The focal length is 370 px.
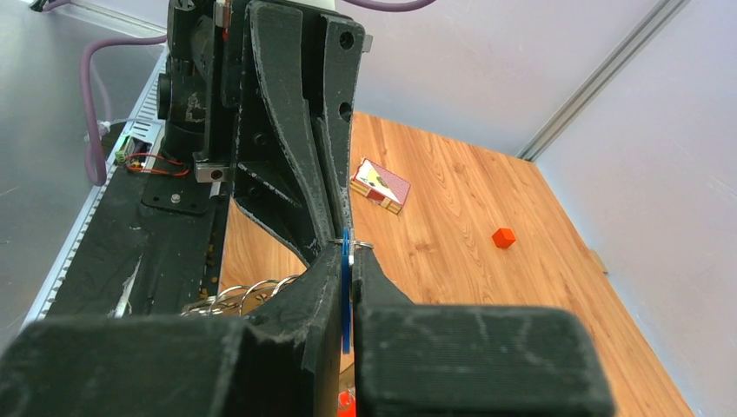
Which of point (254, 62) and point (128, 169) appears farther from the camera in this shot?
point (128, 169)

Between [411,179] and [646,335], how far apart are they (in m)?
0.493

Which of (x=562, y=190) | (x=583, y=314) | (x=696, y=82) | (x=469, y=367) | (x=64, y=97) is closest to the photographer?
(x=469, y=367)

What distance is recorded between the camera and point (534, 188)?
0.836 m

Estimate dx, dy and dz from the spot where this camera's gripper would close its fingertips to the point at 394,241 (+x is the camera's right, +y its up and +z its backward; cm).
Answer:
(4.9, -3.3, -39.6)

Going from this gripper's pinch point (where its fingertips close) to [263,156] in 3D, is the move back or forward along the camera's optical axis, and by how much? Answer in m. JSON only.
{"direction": "forward", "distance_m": 0.040}

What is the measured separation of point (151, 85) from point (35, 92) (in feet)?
0.439

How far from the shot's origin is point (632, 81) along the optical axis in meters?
0.758

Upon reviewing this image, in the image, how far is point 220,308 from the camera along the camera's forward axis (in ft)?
1.232

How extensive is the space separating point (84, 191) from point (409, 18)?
58.4cm

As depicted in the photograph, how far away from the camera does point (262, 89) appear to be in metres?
0.158

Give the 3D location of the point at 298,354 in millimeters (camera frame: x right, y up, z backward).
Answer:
(-9, -19, -49)

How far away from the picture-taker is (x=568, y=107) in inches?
34.00

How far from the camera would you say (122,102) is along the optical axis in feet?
1.647

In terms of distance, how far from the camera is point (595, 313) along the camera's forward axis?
628mm

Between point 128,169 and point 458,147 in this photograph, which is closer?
point 128,169

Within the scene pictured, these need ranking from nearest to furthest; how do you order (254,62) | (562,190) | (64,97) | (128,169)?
(254,62)
(128,169)
(64,97)
(562,190)

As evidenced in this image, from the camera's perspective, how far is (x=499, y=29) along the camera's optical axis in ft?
2.361

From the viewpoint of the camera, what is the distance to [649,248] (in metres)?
0.672

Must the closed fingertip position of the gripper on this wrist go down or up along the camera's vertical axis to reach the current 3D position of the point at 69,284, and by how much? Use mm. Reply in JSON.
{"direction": "down", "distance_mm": 52}

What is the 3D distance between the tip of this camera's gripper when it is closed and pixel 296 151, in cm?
4.9

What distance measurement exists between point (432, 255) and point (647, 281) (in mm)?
426

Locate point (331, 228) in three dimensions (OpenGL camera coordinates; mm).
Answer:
(-14, -9, -161)

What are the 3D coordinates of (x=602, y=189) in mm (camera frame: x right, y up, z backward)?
(499, 34, -775)

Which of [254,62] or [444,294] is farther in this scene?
[444,294]

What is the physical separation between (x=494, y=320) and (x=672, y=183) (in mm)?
825

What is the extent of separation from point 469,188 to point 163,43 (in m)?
0.602
